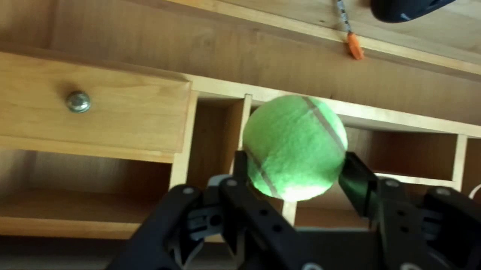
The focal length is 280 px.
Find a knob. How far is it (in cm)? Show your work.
Location: (78, 101)
Edge pixels: (78, 90), (78, 113)
Size in the image = 113 - 90 = 23 px
Real size: about 2.3 cm
Depth = focal length * real size / size in the image = 280 * 2.3 / 23 = 28.0 cm
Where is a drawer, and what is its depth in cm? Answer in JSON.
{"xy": [127, 108], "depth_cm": 29.7}
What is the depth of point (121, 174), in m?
0.429
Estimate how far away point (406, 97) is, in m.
0.565
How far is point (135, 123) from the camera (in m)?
0.301
